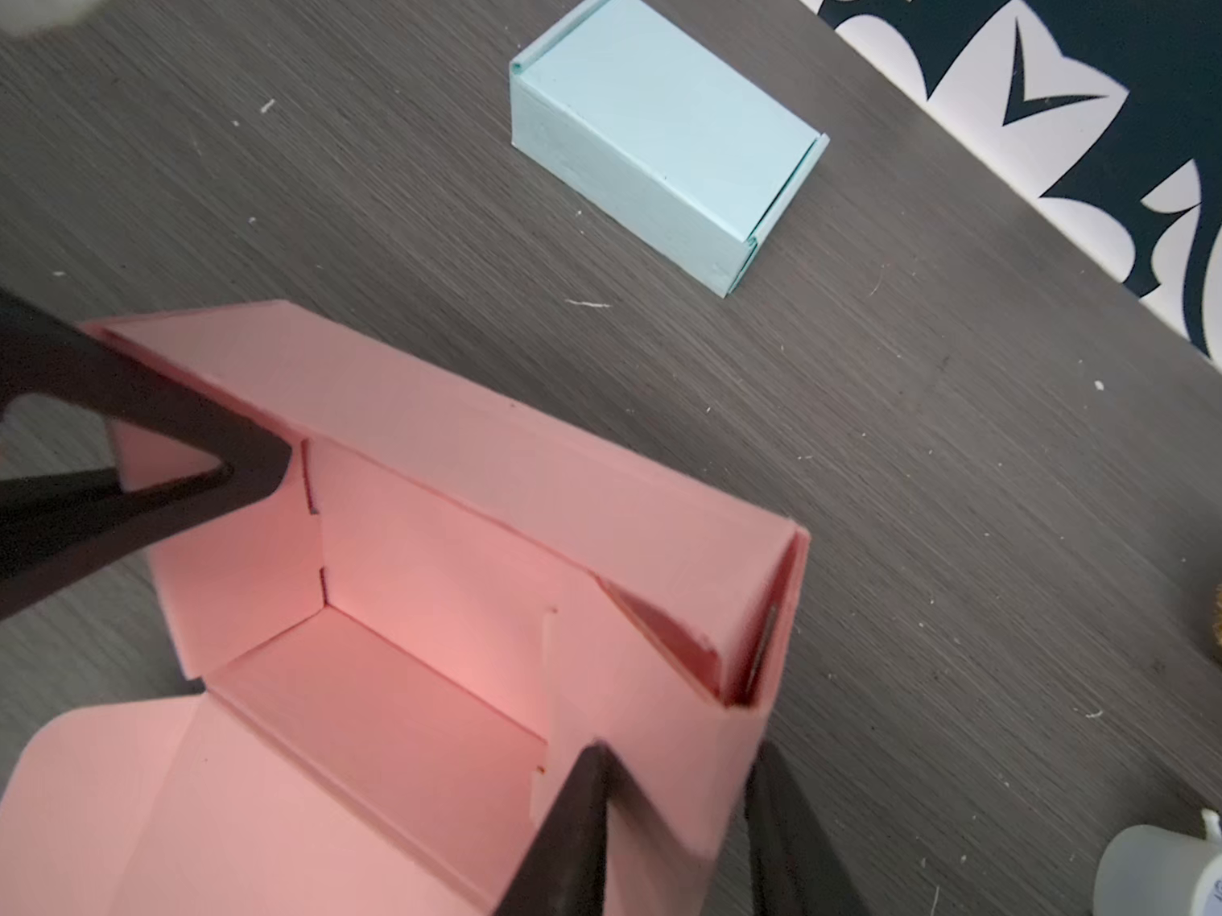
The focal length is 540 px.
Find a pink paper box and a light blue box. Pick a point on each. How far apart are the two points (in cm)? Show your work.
Pink paper box: pixel (419, 722), depth ~ 16.3 cm
Light blue box: pixel (638, 118), depth ~ 28.7 cm
Gap in the image plane ~ 25.0 cm
Depth gap = 28.7 - 16.3 = 12.4 cm
Distance = sqrt(gap in the image plane**2 + depth gap**2) = sqrt(25.0**2 + 12.4**2) = 27.9 cm
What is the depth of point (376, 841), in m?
0.14
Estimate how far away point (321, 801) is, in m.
0.15
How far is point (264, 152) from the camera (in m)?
0.27
